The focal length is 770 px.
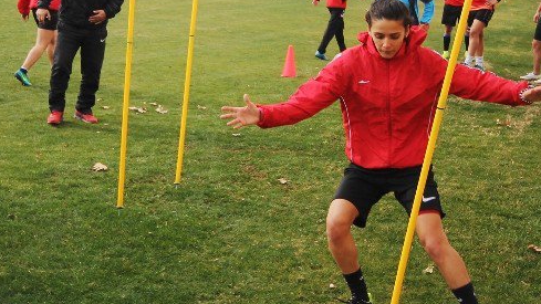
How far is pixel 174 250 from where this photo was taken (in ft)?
19.9

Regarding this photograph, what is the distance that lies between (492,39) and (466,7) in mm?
17672

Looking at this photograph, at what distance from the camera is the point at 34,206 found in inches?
264

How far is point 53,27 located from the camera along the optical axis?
10.8 metres

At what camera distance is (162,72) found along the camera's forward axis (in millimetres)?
13175

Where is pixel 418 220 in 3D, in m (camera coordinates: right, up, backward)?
(0.89, -0.41, -4.84)

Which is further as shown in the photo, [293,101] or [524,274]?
[524,274]

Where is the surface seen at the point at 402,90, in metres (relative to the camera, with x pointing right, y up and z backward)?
(0.80, 0.38, -4.83)

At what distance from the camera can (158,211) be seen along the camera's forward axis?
22.5ft

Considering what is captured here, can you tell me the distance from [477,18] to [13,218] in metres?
10.5

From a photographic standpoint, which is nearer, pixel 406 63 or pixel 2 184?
pixel 406 63

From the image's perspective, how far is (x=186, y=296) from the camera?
5.34 metres

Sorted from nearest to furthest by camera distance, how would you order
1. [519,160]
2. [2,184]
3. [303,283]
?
[303,283], [2,184], [519,160]

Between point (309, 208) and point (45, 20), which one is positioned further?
point (45, 20)

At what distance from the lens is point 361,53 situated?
4.87 m

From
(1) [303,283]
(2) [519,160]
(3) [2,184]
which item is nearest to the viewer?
(1) [303,283]

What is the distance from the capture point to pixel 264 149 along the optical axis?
9.06 meters

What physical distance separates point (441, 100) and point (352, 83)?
570mm

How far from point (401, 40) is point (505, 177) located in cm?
443

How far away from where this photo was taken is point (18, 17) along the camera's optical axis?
1850 centimetres

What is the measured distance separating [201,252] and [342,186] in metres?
1.58

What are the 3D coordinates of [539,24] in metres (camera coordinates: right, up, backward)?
(4.68, 2.25, -14.08)

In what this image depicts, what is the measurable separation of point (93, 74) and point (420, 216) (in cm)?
586
